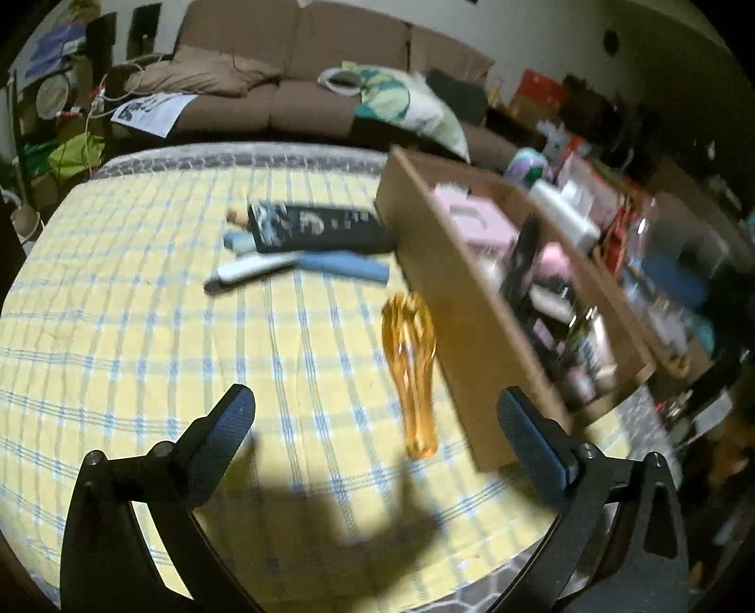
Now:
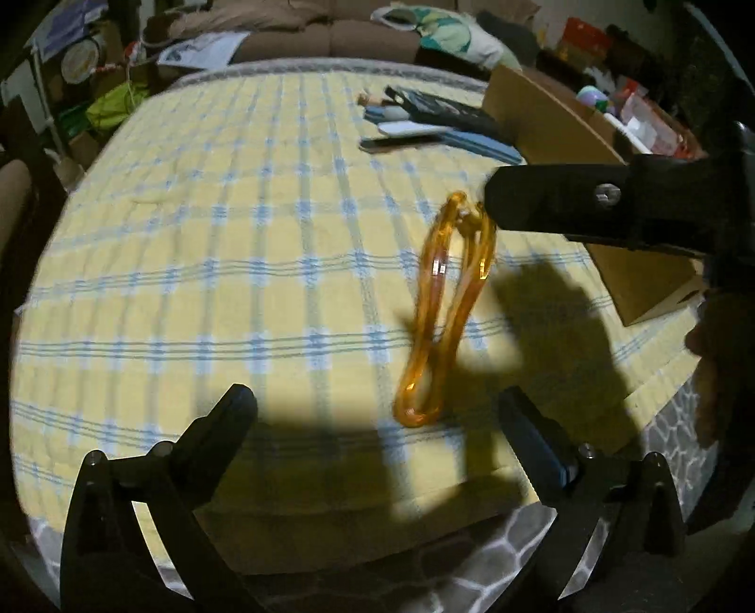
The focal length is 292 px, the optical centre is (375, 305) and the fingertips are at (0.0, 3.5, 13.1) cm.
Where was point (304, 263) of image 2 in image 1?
[136, 421]
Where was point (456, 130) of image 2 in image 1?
[313, 253]
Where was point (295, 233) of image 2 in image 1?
[133, 393]
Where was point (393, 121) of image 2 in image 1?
[239, 256]
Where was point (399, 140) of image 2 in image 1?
[240, 281]
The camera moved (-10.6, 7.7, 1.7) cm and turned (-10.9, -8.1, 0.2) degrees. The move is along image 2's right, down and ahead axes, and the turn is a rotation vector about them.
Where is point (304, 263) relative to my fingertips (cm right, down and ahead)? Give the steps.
In image 1: (136, 421)
Lens distortion: too large to triangulate
Depth by eye ≈ 15.8 cm
Right of the camera = (x - centre x) × depth / focal length = (304 - 375) × 15.8 / 292 = -3.8 cm
Down from the camera = (y - centre y) × depth / focal length = (263 - 305) × 15.8 / 292 = -2.3 cm
Offset = (right, down, depth) - fingertips = (-3.8, -2.3, 15.8) - (0.0, 3.5, 13.1) = (-3.8, -5.8, 2.7) cm
If I closed now, would that point be between the fingertips? no
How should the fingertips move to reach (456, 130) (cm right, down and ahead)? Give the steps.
In image 1: (313, 253)
Lens distortion: too large to triangulate
Depth by eye ≈ 24.9 cm
Right of the camera ≈ 8.1 cm
Down from the camera ≈ -17.7 cm
Offset = (right, down, depth) - fingertips = (8.1, -17.7, 24.9) - (0.0, 3.5, 13.1) = (8.1, -21.2, 11.8) cm
If I closed now, would that point be between the fingertips? no
